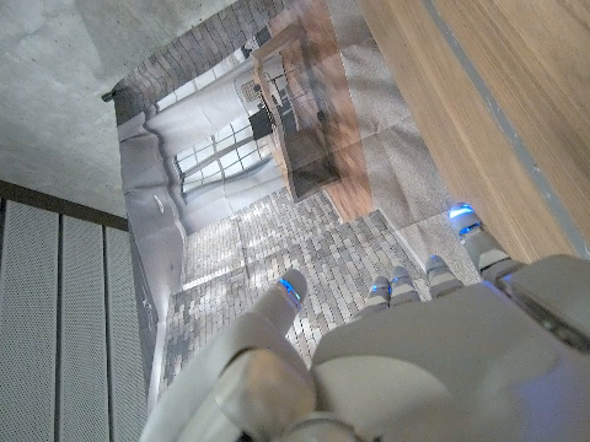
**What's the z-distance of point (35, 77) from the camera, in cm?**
100.5

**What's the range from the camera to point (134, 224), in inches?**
34.0

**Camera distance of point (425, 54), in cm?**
37.3

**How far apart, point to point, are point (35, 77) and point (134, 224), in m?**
0.569

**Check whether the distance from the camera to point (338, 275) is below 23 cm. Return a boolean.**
False

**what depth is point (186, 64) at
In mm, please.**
932

